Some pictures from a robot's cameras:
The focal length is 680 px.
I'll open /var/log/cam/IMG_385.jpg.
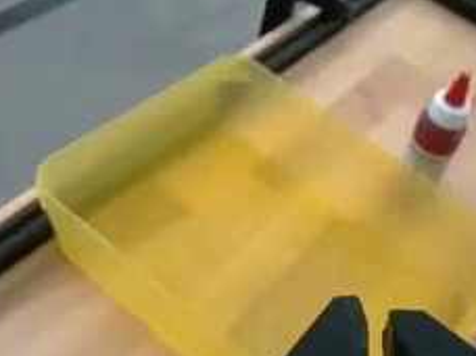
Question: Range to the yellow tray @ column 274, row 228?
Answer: 48.2 cm

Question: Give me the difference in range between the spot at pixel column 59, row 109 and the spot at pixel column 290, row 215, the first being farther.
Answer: 125.3 cm

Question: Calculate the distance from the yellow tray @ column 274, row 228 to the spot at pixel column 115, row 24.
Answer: 164.8 cm

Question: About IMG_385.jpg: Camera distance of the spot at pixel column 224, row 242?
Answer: 46.9 cm

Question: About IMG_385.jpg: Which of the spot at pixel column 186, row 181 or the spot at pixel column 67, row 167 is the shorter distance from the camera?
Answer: The spot at pixel column 67, row 167

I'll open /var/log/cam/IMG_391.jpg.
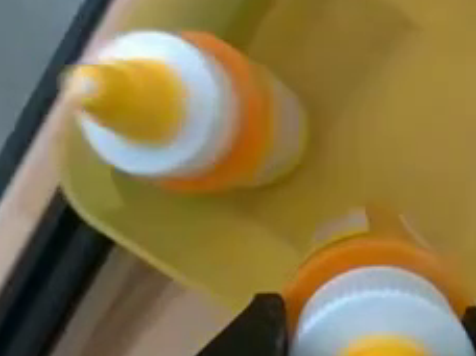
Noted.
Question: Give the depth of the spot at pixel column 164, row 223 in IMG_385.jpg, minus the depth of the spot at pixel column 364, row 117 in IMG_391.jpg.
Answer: 26.0 cm

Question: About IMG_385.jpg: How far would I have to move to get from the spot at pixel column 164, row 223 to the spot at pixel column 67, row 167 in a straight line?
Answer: 7.7 cm

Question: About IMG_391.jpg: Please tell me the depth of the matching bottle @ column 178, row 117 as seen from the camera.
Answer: 12.3 cm

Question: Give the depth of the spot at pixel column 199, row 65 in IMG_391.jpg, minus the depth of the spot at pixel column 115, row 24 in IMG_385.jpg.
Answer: -189.1 cm

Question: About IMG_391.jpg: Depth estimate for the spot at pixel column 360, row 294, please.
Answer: 8.9 cm

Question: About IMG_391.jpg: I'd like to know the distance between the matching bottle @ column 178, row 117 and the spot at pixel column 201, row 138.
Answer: 0.5 cm

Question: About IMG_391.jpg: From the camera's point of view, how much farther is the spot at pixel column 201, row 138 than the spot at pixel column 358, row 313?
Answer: 3.7 cm

